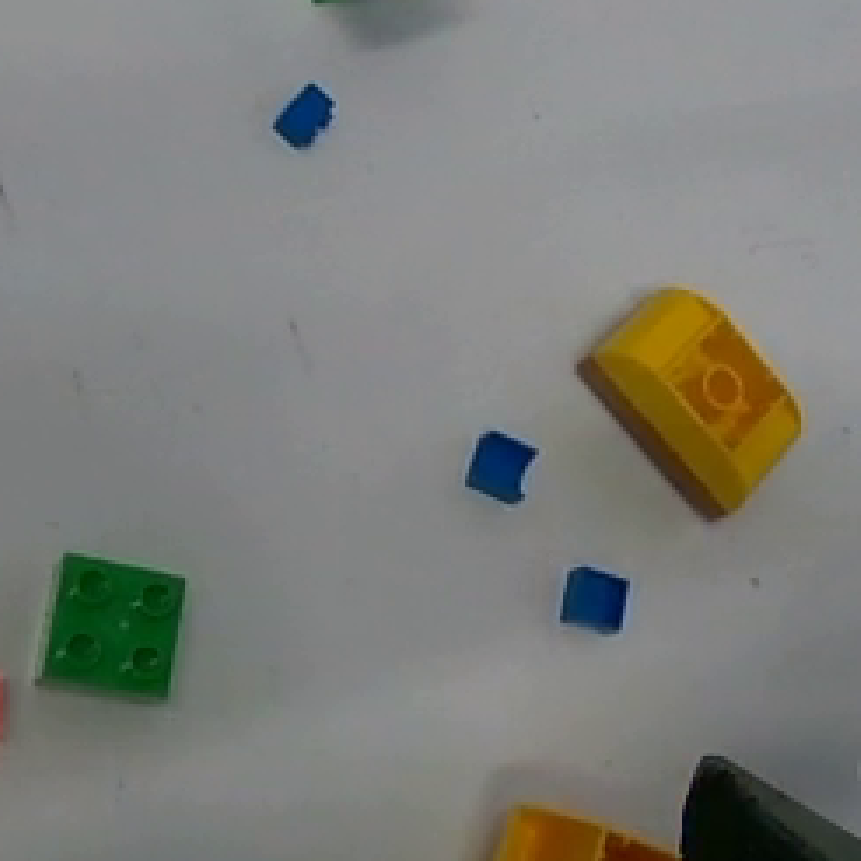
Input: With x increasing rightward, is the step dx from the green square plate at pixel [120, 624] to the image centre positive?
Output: yes
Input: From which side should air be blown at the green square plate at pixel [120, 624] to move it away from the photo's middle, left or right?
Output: right
